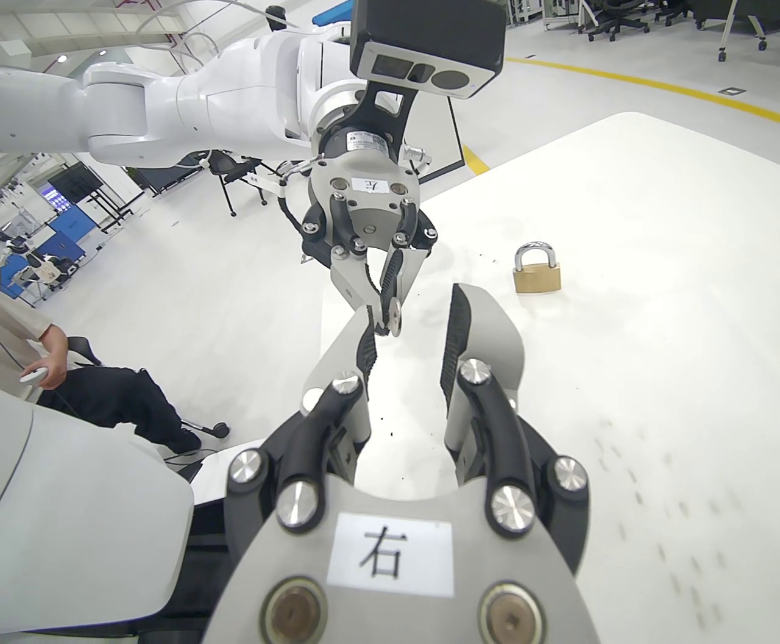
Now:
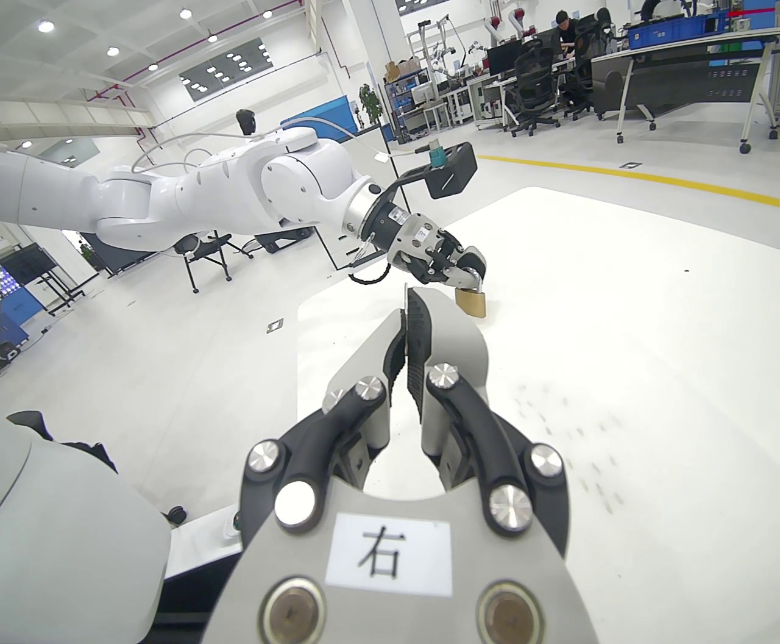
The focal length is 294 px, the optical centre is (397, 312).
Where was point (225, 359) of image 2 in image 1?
[260, 288]
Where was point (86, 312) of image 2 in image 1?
[135, 230]
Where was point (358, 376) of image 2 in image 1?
moved
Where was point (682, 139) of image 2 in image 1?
out of view
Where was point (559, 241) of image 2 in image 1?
[672, 198]
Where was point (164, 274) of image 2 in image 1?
[205, 194]
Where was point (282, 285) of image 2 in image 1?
hidden
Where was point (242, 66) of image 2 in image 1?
out of view
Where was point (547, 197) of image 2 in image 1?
[654, 129]
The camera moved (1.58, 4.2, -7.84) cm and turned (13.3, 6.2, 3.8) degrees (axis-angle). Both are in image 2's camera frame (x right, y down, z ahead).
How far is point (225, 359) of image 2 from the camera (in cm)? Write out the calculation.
Same point in image 1: (260, 288)
Lens distortion: small
Without the rotation = (260, 288) rotated by (-13.3, -6.2, -3.8) degrees = (218, 368)
Disparity in y = 368 - 359 = 9 px, too small to triangulate
Depth by eye ~ 216.5 cm
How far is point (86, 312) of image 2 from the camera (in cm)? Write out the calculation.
Same point in image 1: (135, 230)
Lens distortion: too large to triangulate
Depth by eye ~ 430.6 cm
